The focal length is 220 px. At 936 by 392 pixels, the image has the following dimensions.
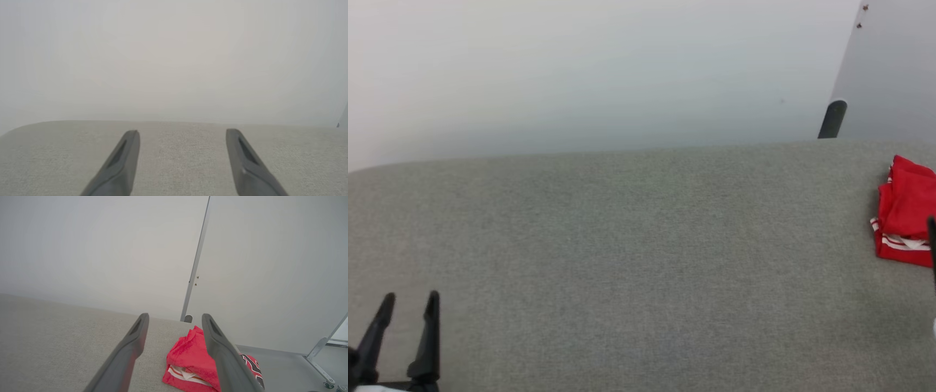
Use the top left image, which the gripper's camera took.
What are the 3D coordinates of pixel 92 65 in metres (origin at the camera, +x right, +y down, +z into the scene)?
(-0.198, -0.080, 0.545)

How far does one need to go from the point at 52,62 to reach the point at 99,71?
0.110 meters

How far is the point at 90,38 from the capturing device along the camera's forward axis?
519 mm

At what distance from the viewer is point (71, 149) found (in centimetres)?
36.5

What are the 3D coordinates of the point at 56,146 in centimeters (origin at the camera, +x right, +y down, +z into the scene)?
(-19.7, 8.1, 37.4)

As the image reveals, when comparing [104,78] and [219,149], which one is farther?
[104,78]

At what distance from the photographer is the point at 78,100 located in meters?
0.580

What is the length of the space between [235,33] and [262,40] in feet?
0.242

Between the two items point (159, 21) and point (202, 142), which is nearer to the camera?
point (202, 142)

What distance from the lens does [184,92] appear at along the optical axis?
0.587m

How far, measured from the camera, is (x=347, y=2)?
514 mm

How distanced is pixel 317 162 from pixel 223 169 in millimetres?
149

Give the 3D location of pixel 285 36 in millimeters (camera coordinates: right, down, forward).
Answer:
(285, -158, 540)

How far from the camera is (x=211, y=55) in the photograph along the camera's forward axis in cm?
55.0

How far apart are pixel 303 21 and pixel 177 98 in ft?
1.241

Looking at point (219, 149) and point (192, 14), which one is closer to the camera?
point (219, 149)

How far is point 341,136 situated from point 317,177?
0.150m

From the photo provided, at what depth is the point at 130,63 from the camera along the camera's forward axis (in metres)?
0.547

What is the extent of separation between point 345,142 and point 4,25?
0.741 metres

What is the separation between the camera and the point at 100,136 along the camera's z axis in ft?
1.290

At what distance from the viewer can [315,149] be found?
348mm
